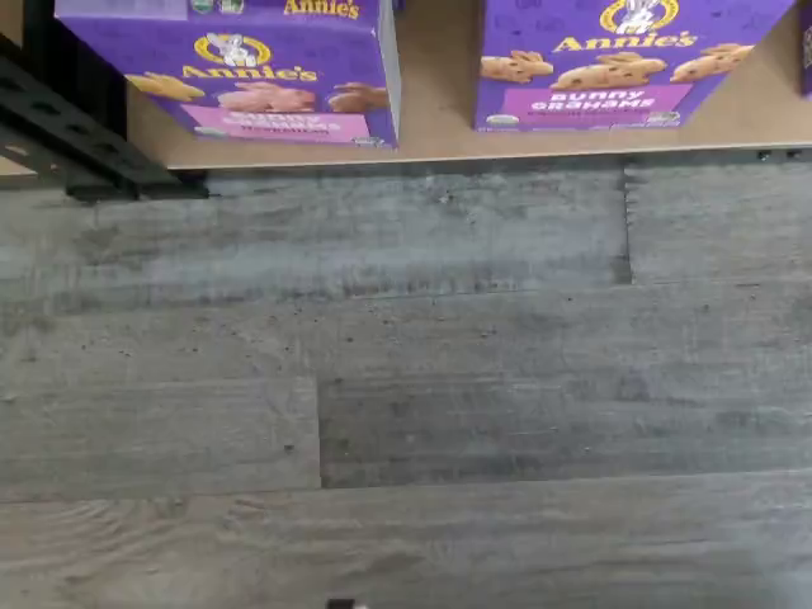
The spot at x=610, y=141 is 3 inches above the floor.
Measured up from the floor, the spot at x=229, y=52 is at 9 inches.
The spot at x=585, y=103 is 5 inches above the floor.
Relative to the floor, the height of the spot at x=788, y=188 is 0 inches.
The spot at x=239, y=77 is 8 inches above the floor.
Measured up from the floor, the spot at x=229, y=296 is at 0 inches.
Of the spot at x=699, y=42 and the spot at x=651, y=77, the spot at x=651, y=77 is lower.
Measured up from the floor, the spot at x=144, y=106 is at 3 inches.
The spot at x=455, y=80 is 3 inches above the floor.
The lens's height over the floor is 23 inches.
